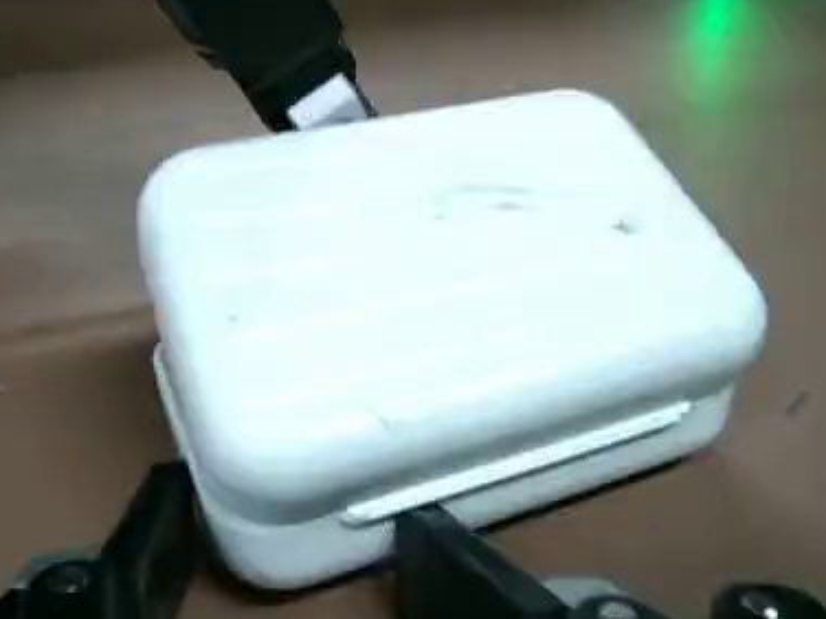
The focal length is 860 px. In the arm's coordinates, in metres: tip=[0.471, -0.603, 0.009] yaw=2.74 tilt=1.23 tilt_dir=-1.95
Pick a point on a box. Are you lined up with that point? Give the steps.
Box: pixel (447, 306)
Spot straight below the gripper: (305, 507)
Offset right in the picture ≈ 0.026 m
Offset up in the picture ≈ 0.007 m
Picture right, in the arm's axes = (cos(yaw), sin(yaw)) = (cos(2.74), sin(2.74)) = (-0.920, 0.391)
Picture up, in the arm's axes = (-sin(yaw), cos(yaw)) = (-0.391, -0.920)
Move = offset right · picture right + offset up · picture up = 0.026 · (-0.920, 0.391) + 0.007 · (-0.391, -0.920) = (-0.027, 0.004) m
New position = tip + move = (0.471, -0.603) + (-0.027, 0.004) = (0.444, -0.599) m
Distance to move = √((-0.027)² + 0.004²) = 0.027 m
Lined up (within 0.02 m)? 0.027 ≥ 0.02, so no
